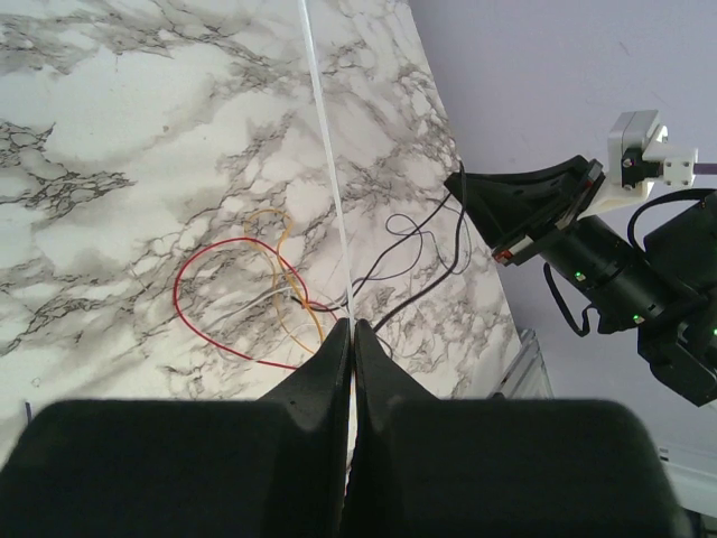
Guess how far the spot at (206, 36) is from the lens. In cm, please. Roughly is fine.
39
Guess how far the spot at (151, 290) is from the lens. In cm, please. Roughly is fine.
31
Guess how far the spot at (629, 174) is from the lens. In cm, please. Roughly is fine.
30
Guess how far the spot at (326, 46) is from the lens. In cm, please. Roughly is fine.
52
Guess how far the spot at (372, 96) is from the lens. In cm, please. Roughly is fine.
57
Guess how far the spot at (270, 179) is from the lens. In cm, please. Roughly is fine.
41
